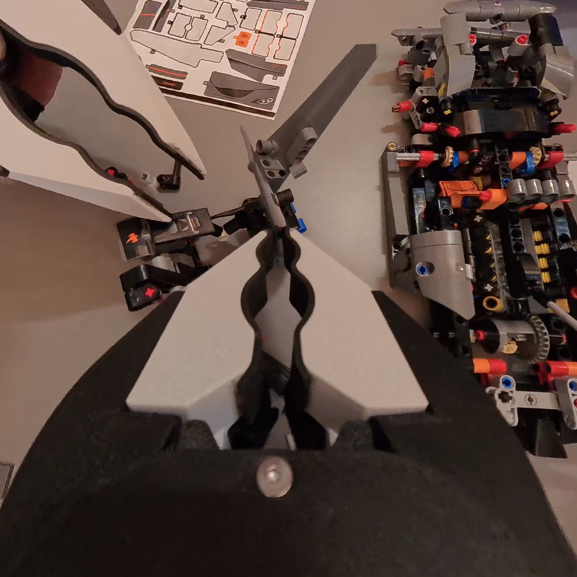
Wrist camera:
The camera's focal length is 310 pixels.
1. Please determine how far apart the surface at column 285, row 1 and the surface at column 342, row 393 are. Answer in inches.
12.9 in.
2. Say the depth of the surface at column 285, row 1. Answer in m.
0.248 m.
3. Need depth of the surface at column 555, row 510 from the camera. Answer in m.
0.185 m.
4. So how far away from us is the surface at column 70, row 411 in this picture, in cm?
6.3 cm.
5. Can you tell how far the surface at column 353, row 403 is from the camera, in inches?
2.6 in.
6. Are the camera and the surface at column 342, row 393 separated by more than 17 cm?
No.
